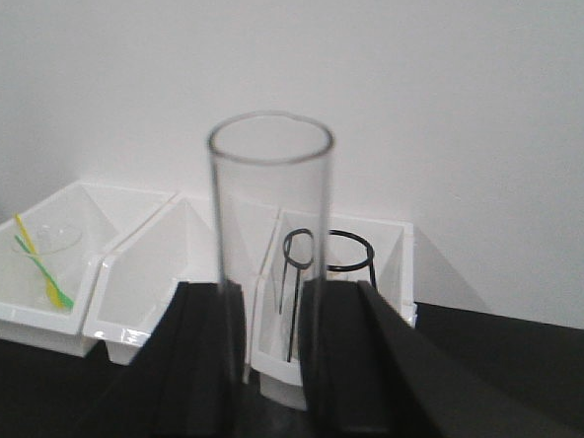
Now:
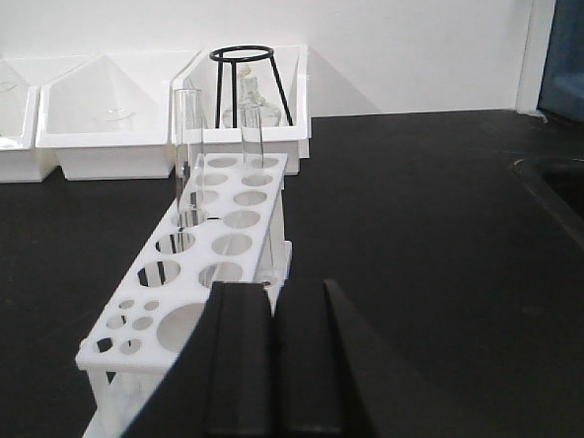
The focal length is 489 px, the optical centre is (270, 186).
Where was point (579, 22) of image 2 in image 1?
out of view
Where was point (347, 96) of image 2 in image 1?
[452, 285]
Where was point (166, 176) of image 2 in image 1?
hidden
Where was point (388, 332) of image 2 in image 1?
out of view
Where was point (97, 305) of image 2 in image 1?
out of view
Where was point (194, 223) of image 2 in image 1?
out of view
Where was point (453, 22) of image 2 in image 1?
out of view
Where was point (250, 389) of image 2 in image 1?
on the gripper
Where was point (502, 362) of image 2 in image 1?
out of view
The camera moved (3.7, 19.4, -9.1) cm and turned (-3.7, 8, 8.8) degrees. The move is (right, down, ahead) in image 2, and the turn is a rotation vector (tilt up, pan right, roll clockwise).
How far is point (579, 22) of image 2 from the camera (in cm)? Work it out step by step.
In image 1: out of view, so can't triangulate
Depth by eye ≈ 65.7 cm
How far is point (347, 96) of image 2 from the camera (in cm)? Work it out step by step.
In image 1: (452, 285)
Lens distortion: small
Without the rotation = (452, 285) rotated by (3.7, -8, -8.8) degrees = (386, 227)
Shift in y = 227 - 96 = 131 px
Pixels from centre = 227 - 186 = 41 px
Depth = (focal length * move down - pixels from centre * move ahead) / shift = (489 * 19.4 - 41 * (-9.1)) / 131 = (9486.6 - (-373.1)) / 131 = 9859.7 / 131 = 75.3 cm
